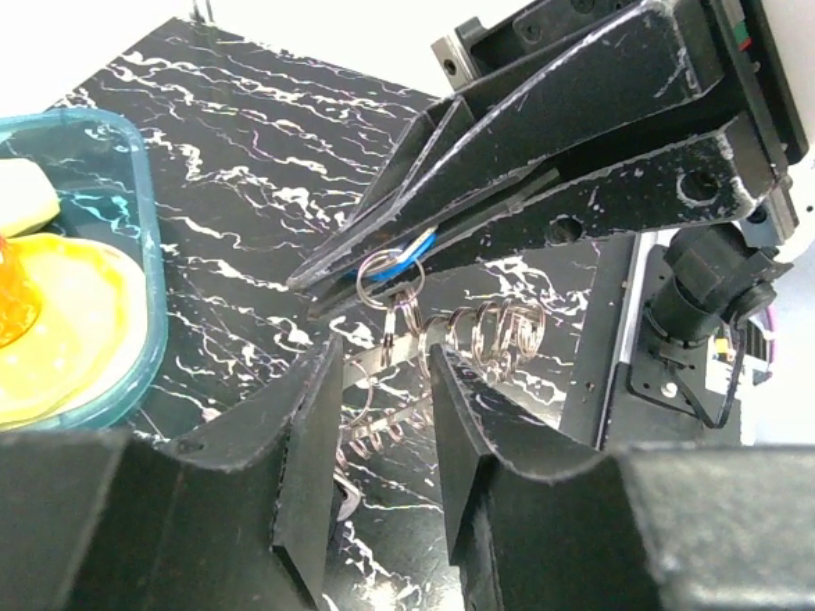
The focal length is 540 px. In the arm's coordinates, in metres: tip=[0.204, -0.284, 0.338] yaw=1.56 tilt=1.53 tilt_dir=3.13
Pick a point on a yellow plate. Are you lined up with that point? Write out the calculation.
Yellow plate: pixel (22, 381)
Where the gripper would land, going straight down: (363, 572)
Gap right in the image ~ -0.291 m
Gap up in the image ~ 0.132 m
Image right, in the arm's axes = (cos(yaw), sin(yaw)) = (cos(1.56), sin(1.56)) = (0.011, 1.000)
Image up, in the arm's axes = (-sin(yaw), cos(yaw)) = (-1.000, 0.011)
Move = gap right * image right + gap up * image up = -0.291 * (0.011, 1.000) + 0.132 * (-1.000, 0.011) = (-0.135, -0.290) m
Target = tip + move = (0.204, -0.284) + (-0.135, -0.290) = (0.069, -0.574) m
Distance to move = sqrt((-0.135)**2 + (-0.290)**2) = 0.320 m
Lined up (within 0.02 m)? 0.320 >= 0.02, so no
